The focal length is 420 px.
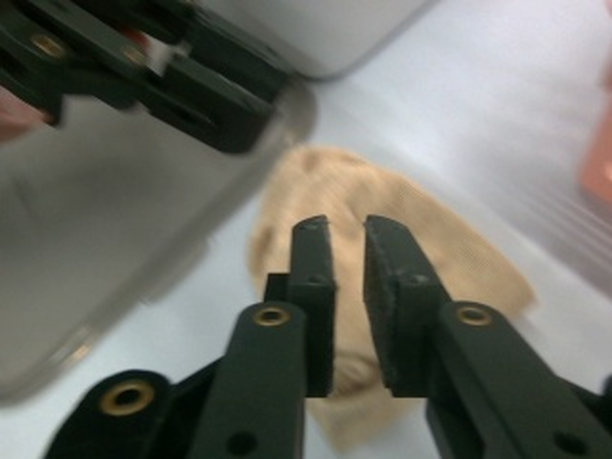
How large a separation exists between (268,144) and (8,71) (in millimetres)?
124

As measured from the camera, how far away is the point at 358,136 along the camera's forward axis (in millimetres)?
209

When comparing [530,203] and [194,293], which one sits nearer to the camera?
[530,203]

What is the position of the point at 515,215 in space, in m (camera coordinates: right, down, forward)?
(0.087, -0.006, 0.170)

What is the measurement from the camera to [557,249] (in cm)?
15.9

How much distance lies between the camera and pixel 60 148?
27.0cm

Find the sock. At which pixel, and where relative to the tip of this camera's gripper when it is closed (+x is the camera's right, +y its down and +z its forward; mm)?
(454, 259), offset (33, 2, 11)

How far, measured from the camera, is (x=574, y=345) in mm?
145

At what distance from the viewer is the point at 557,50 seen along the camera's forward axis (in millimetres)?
196

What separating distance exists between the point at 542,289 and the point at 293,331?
13.0 centimetres

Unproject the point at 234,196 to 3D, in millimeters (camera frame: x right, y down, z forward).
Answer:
(-36, -17, 213)

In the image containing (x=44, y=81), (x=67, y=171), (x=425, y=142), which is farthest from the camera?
(x=67, y=171)

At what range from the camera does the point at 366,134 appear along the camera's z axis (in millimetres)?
208

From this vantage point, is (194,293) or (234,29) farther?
(194,293)

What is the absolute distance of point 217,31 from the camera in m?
0.151

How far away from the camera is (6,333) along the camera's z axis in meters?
0.220

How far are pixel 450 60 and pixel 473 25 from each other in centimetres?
2.5

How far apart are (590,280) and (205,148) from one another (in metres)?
0.191
